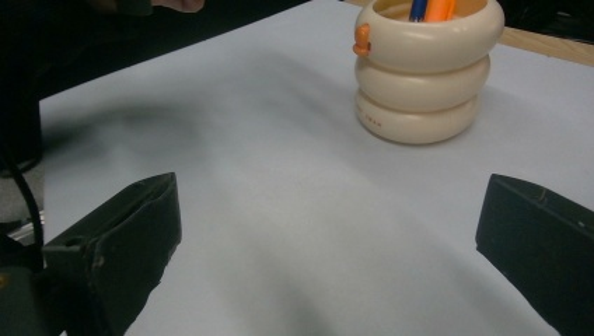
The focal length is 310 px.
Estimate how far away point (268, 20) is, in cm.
53.1
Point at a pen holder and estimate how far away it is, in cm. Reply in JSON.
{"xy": [423, 62], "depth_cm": 20.1}
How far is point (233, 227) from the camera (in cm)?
22.3
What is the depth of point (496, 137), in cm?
25.1
